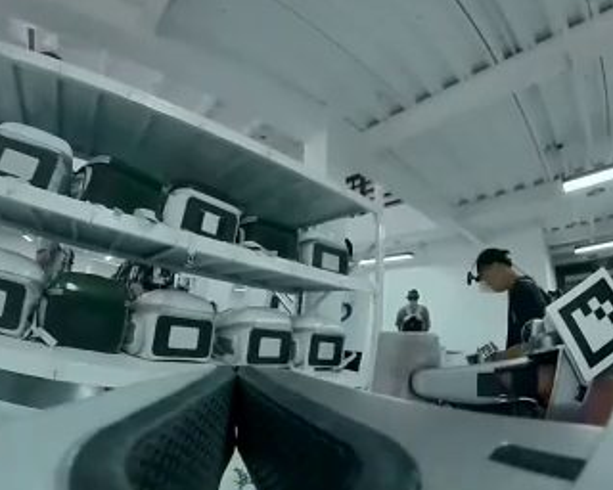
Between point (414,111) and point (246,155), how far is it? Answer in centimetres. No need to be exact. Spell it out.
one hundred seventy-five centimetres
Which is further off, point (246,155) or point (272,83)?
point (272,83)
What is the depth separation between point (385,87) and point (437,267), the farther of the two? Answer in centimetres. No need to be exact. Spell it out.
two hundred ninety-nine centimetres
Need the camera-distance difference: point (414,111) minus point (37,115). Answer in centimetres. No need to be exact. Spell it out.
one hundred forty-five centimetres
How much is the distance from point (437,267) to point (37,115)? Answer in centimetres. No need to be exact. Spell it out.
five hundred fifty-two centimetres
Estimate how far from the lens point (483,134) is. Answer in centimetres. No need to be exact. Spell it out.
two hundred forty-seven centimetres
